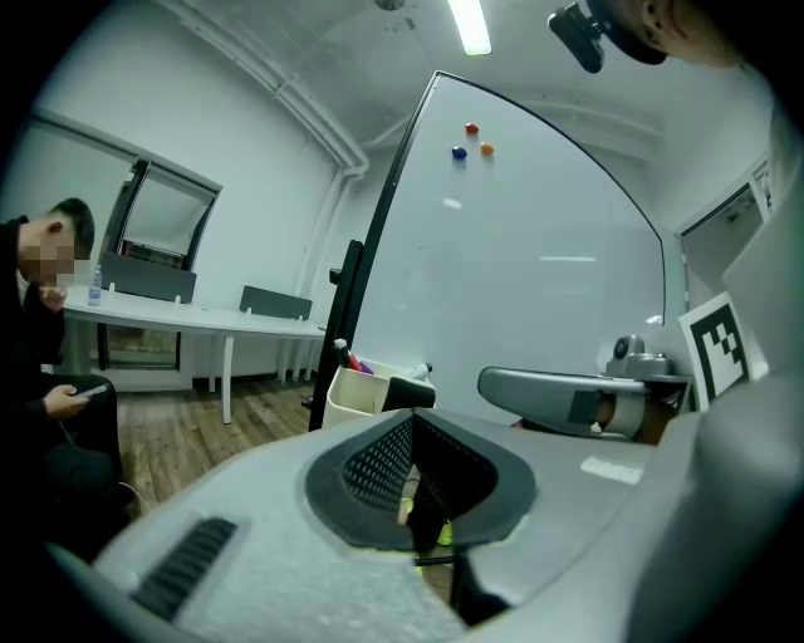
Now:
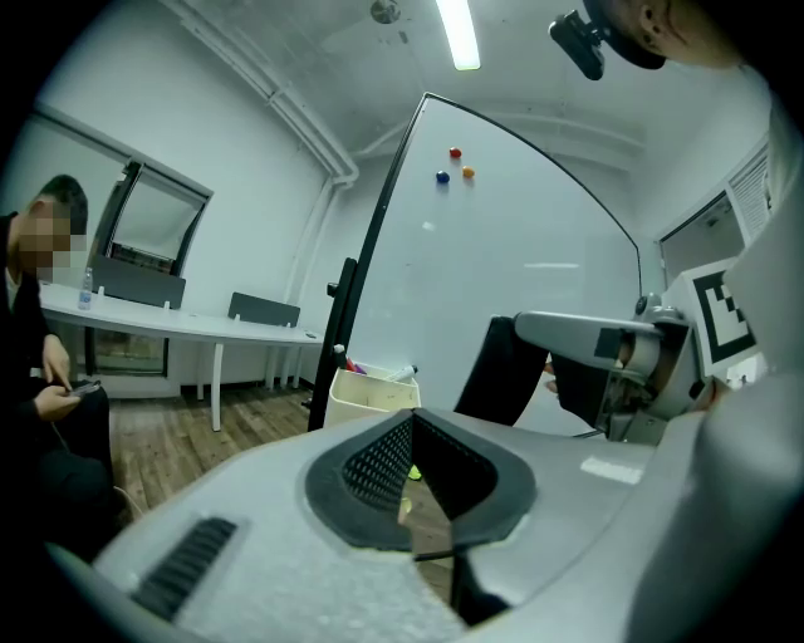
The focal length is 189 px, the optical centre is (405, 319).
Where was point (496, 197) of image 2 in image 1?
[519, 176]
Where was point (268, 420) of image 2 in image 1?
[279, 412]
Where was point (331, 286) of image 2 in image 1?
[333, 273]
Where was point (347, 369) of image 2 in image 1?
[349, 367]
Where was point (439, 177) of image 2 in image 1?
[455, 153]
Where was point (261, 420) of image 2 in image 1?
[272, 412]
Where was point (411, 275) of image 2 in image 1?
[425, 260]
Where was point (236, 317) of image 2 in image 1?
[248, 310]
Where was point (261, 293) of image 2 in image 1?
[273, 286]
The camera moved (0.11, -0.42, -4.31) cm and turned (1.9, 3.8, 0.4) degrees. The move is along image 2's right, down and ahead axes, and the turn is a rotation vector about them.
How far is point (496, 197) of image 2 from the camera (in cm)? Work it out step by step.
Match in image 1: (519, 176)
Lens distortion: too large to triangulate
Depth by eye ≈ 36.4 cm
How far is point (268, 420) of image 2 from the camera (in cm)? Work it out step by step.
Match in image 1: (279, 412)
Lens distortion: too large to triangulate
Depth by eye ≈ 135.8 cm
